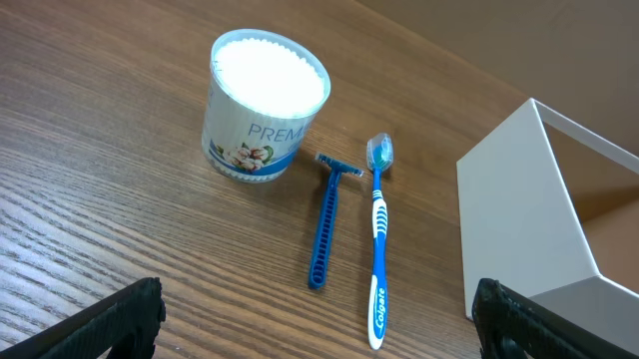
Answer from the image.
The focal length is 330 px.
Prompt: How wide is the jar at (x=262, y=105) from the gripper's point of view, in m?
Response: About 0.071 metres.

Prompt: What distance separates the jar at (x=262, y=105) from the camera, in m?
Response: About 0.197 metres.

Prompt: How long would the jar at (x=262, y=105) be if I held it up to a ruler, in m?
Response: About 0.110 metres.

